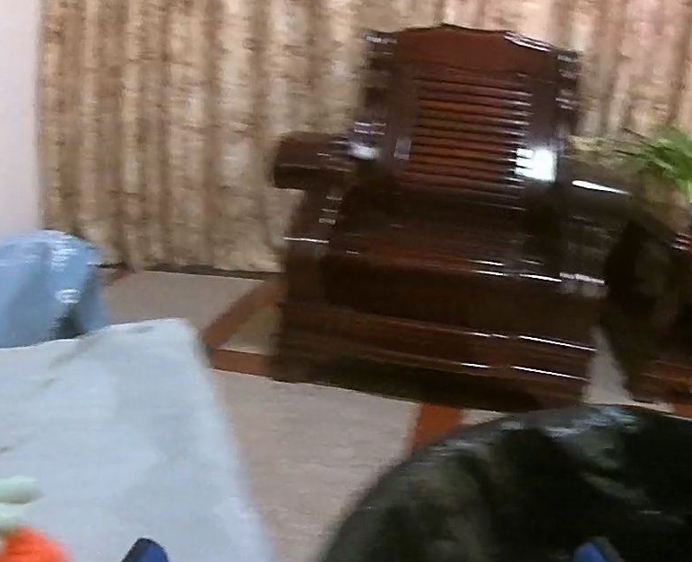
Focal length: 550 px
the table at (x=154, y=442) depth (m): 0.33
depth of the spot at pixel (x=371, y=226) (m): 1.60
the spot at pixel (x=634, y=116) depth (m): 1.66
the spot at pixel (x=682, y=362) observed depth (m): 1.35
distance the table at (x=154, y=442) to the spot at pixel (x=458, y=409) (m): 1.10
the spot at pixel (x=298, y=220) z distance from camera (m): 1.39
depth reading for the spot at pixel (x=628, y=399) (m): 1.39
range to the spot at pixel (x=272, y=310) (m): 1.90
